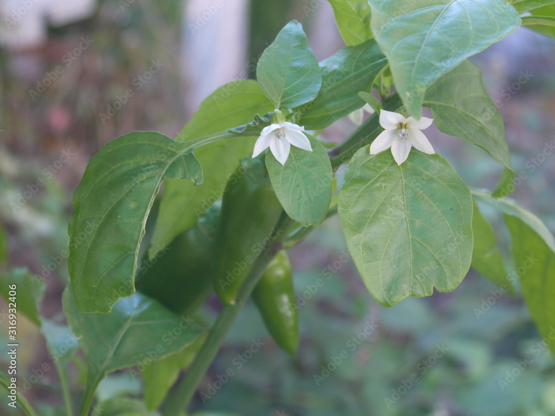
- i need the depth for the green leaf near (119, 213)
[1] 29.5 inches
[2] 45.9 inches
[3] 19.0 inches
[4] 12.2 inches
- [4]
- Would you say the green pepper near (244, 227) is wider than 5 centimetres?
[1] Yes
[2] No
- [2]
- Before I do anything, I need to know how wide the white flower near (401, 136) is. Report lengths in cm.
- 2.1 centimetres
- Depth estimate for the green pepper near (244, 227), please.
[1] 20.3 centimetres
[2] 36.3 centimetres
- [2]
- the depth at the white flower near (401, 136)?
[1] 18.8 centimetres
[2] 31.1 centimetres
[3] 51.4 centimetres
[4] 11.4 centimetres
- [2]
